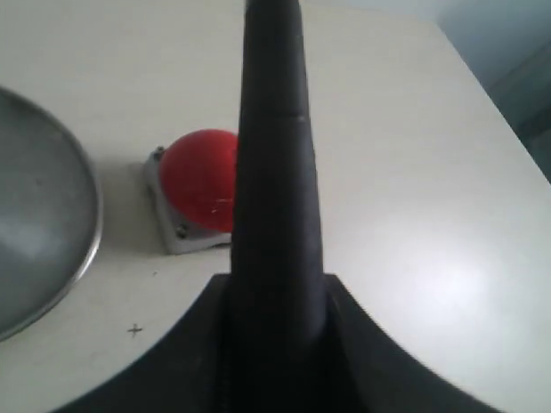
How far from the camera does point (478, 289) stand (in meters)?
0.516

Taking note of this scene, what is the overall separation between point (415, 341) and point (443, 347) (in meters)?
0.038

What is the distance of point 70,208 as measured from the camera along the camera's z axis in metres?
0.310

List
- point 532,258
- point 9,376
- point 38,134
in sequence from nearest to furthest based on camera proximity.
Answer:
1. point 9,376
2. point 38,134
3. point 532,258

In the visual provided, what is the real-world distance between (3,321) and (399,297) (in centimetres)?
33.8

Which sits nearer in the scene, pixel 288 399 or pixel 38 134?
pixel 288 399

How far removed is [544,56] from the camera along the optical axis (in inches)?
50.59

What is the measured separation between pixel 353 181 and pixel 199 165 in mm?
230

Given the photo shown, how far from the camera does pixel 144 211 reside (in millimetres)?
345

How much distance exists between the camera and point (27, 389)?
0.255 metres

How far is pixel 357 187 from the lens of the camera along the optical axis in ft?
1.615

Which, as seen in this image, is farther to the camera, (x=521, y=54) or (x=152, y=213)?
(x=521, y=54)

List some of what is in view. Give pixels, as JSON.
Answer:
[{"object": "black handle", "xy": [273, 198]}]

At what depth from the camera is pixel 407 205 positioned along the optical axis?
0.522m

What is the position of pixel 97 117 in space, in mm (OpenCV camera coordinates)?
(-149, -75, 366)

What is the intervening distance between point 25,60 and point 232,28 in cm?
24.3

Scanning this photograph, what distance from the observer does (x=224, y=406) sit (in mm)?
99

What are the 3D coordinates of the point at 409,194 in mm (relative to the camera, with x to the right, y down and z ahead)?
(164, -15, 535)
